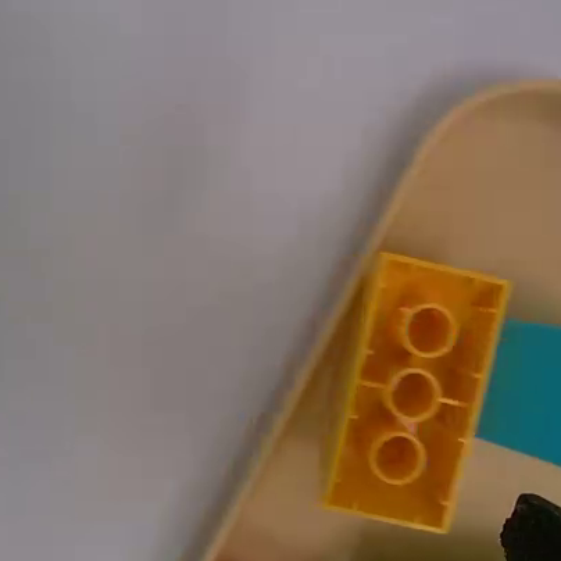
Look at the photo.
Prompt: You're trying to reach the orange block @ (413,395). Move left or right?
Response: right

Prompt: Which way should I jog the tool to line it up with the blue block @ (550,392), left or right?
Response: right

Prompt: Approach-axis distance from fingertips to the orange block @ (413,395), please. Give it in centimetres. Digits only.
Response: 4.7

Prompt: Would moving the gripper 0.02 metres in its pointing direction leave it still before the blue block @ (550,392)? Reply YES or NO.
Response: YES.

